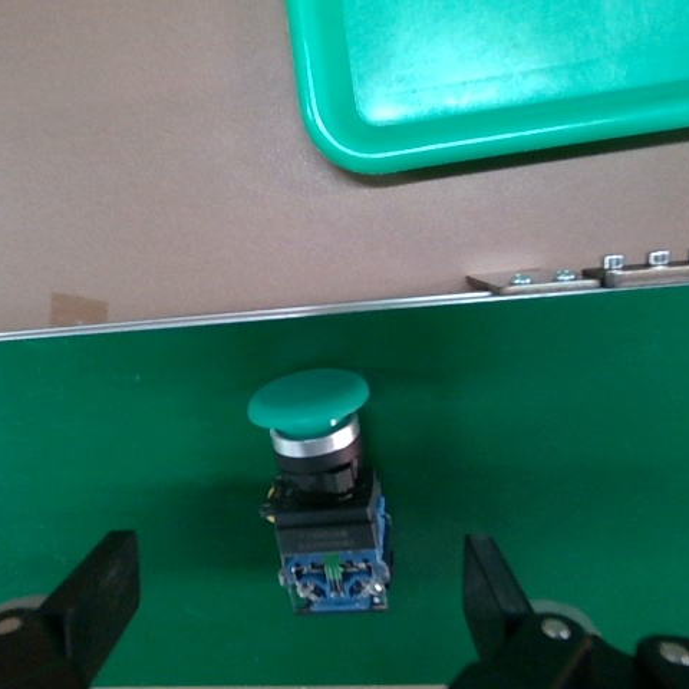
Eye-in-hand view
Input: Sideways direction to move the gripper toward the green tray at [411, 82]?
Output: right
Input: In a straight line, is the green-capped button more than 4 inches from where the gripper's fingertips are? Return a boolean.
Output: false
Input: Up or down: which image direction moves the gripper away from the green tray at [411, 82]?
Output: down
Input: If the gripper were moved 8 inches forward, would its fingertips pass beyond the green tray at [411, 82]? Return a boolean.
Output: true
